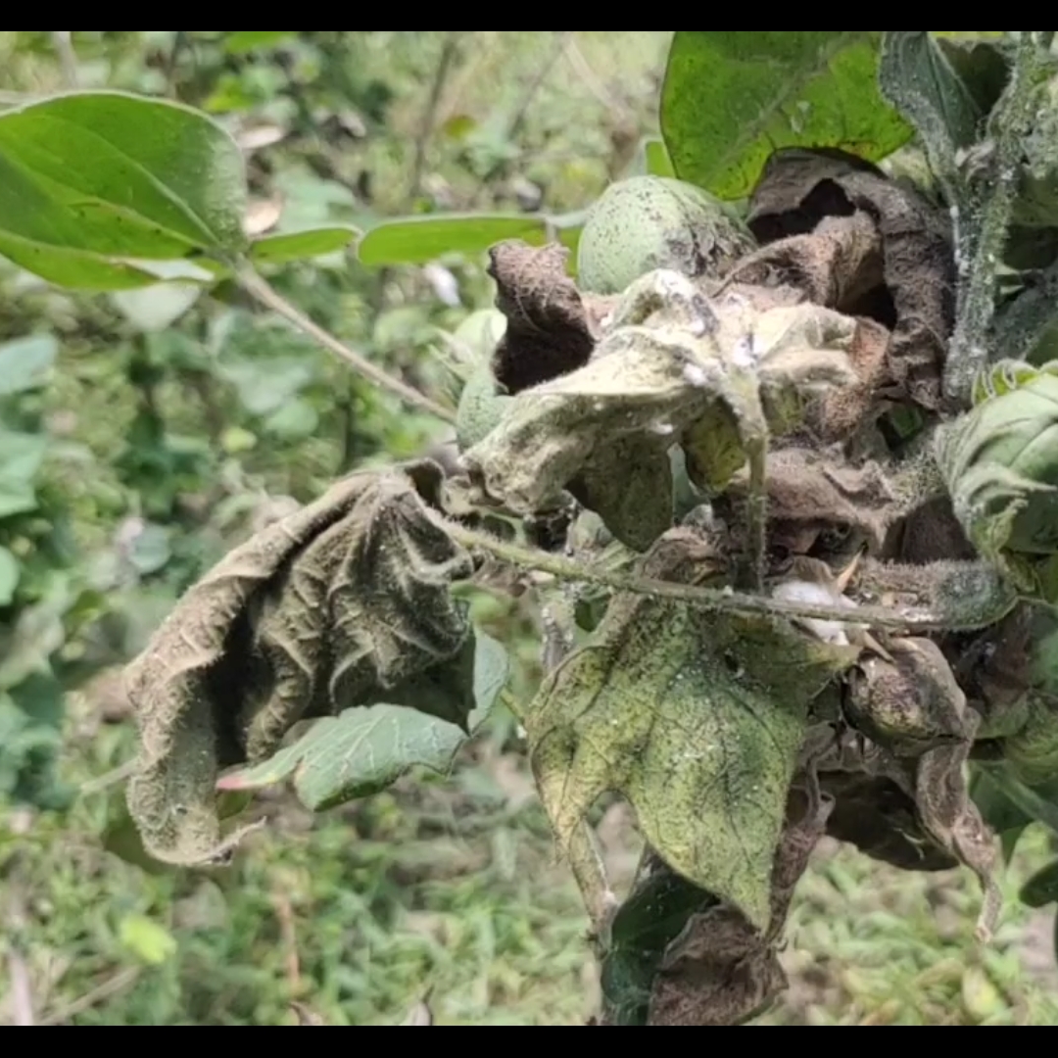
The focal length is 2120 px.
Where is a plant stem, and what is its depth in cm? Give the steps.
Position in the image: (714, 595)
Endpoints: (451, 536), (987, 626)
Apparent size = √((987 − 451)² + (626 − 536)²) = 544 px
Physical size ≈ 9.9 cm
Depth = focal length × physical size ÷ apparent size = 2120 × 9.9 ÷ 544 = 38.6 cm
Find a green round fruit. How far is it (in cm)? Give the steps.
Position in the image: (654, 233)
Endpoints: (581, 246), (739, 223)
Apparent size = √((739 − 581)² + (246 − 223)²) = 160 px
Physical size ≈ 3.2 cm
Depth = focal length × physical size ÷ apparent size = 2120 × 3.2 ÷ 160 = 42.4 cm
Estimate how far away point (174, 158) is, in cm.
52.2
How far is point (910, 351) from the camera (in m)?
0.416
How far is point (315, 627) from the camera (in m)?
0.411
